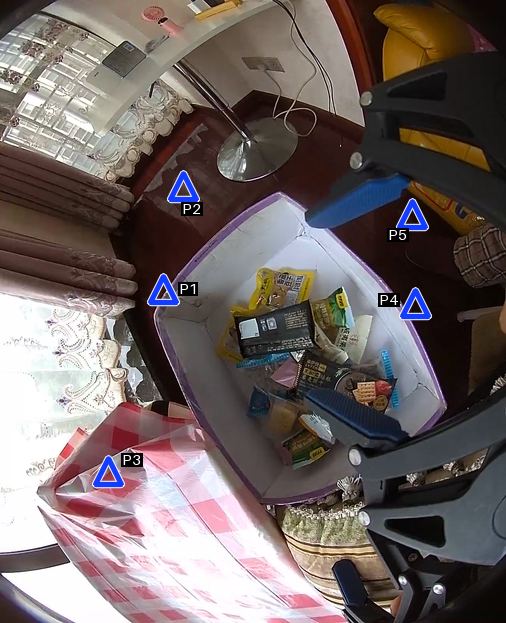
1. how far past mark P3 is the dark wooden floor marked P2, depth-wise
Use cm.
104.7 centimetres
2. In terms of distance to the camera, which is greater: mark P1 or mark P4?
mark P1
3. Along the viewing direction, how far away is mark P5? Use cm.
59.4 centimetres
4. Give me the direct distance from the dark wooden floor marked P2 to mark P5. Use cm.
121.6 centimetres
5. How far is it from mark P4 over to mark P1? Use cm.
112.0 centimetres
